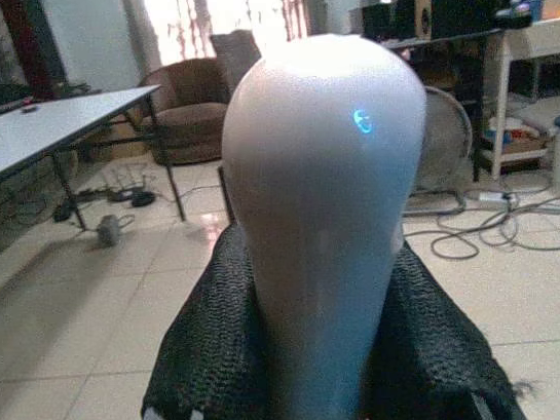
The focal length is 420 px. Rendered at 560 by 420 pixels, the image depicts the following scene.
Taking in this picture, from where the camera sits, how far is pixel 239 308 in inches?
2.45

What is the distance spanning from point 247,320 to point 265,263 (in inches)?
0.42

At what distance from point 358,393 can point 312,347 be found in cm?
1.3

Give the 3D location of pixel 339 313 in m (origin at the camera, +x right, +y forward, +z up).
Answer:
(0.008, 0.057, -0.014)

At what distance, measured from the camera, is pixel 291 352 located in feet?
0.202

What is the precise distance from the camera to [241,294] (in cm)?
6.4

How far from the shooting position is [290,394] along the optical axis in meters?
0.067

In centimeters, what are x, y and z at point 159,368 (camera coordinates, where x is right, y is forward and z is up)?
(-1.8, 6.1, -2.3)

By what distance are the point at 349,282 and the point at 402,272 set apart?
0.017 m

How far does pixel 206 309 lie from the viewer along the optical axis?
0.208 feet

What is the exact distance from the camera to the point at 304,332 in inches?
2.32

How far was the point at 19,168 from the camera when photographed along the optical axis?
89.1cm

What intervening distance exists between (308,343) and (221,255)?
24 mm

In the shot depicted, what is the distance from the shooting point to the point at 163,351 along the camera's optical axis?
72 millimetres

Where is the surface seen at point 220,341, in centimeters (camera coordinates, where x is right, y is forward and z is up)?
(-0.8, 5.8, -1.8)

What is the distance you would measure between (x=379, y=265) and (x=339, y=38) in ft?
0.108

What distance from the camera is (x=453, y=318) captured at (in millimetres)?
62
